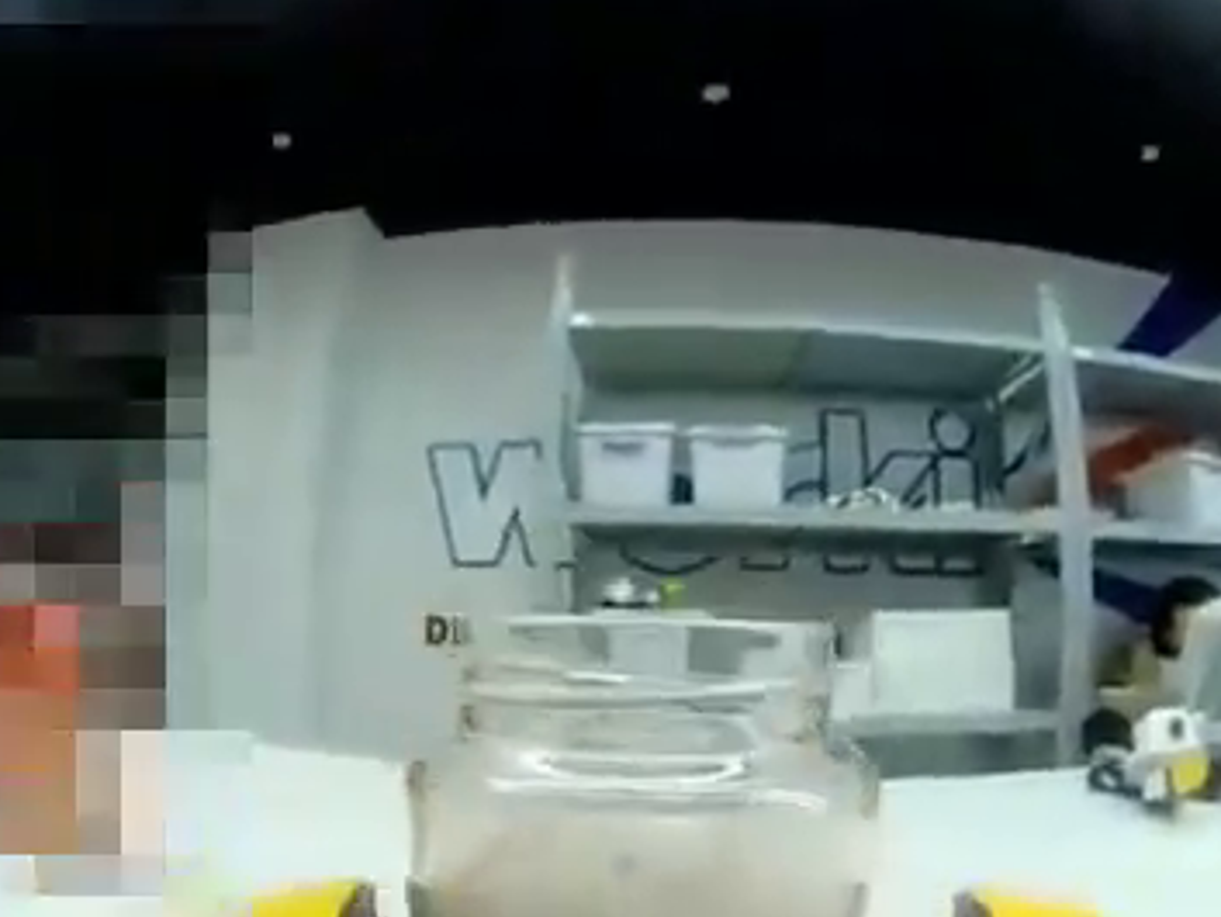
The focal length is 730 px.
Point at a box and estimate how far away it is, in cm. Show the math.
Pixel: (735, 455)
Edges: (693, 467), (783, 467)
Size in pixels = 783 - 693 = 90 px
Real size ≈ 25.2 cm
Depth = focal length * real size / size in pixels = 730 * 25.2 / 90 = 204.4 cm
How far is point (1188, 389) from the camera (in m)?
2.037
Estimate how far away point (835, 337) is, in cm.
205.9
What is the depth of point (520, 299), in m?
2.726
